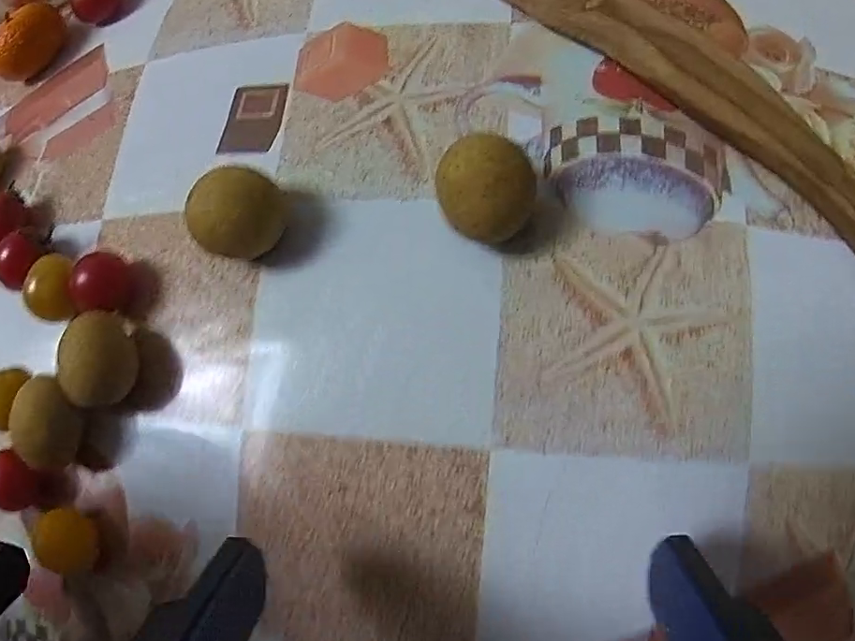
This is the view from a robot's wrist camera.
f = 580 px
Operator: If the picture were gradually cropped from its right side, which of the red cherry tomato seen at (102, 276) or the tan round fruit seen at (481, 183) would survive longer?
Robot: the red cherry tomato
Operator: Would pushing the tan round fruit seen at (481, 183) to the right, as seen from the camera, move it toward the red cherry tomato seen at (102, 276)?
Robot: no
